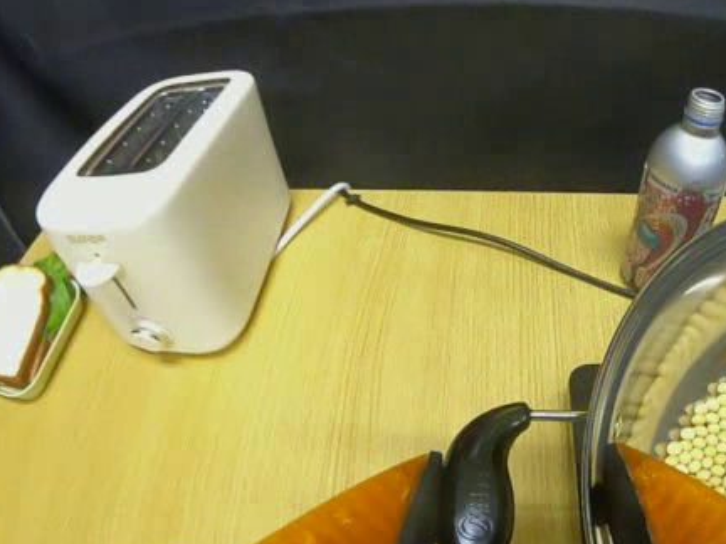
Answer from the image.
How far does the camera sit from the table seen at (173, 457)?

36cm

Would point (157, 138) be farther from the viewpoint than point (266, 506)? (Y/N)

Y

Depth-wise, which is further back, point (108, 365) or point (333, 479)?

Point (108, 365)

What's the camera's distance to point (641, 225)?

36cm

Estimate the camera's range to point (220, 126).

39cm

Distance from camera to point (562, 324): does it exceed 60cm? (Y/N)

N

